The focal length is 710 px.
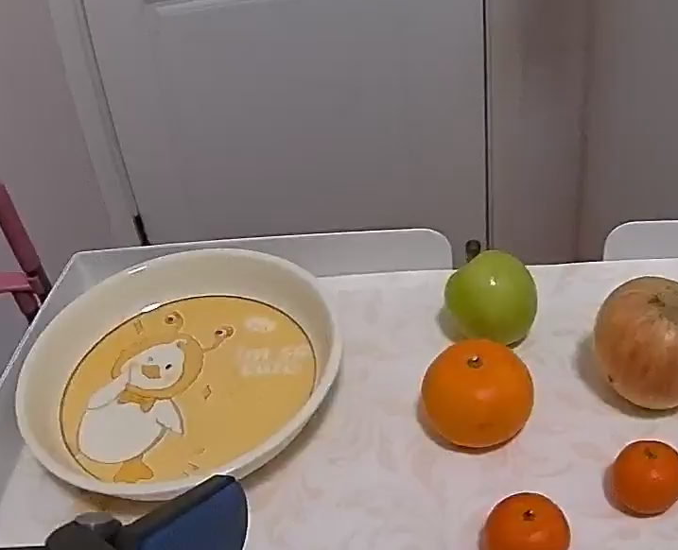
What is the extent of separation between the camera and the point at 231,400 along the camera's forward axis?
376mm

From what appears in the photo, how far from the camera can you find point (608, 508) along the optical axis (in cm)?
29.2

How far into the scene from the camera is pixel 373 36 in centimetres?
115.6

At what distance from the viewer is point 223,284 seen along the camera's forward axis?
17.38 inches

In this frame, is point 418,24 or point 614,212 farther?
point 418,24

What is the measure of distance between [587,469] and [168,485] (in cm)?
19.7

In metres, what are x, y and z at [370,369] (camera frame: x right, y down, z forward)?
(0.017, 0.052, 0.389)

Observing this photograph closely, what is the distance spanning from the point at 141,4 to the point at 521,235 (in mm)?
842

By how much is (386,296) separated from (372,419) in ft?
0.322

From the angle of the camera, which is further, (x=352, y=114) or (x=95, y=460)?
(x=352, y=114)

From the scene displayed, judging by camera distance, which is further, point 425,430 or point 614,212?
point 614,212

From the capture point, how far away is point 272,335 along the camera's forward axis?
0.412m

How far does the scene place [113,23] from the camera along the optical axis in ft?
3.872

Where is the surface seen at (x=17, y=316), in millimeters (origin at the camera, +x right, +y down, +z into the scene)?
(-529, 58, 1069)

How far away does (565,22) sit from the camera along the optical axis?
3.584 ft

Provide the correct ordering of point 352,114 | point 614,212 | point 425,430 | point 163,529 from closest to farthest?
point 163,529
point 425,430
point 614,212
point 352,114

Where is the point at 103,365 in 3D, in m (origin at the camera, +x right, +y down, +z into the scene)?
(-0.143, 0.052, 0.408)

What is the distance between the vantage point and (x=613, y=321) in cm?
32.6

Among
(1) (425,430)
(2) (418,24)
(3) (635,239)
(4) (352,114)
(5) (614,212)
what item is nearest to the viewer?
(1) (425,430)

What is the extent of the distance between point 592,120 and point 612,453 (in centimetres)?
91.9

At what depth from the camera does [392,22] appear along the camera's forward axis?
1138 mm

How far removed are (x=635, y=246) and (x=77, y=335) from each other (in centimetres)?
35.7

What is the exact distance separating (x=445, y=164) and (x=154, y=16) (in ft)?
1.964
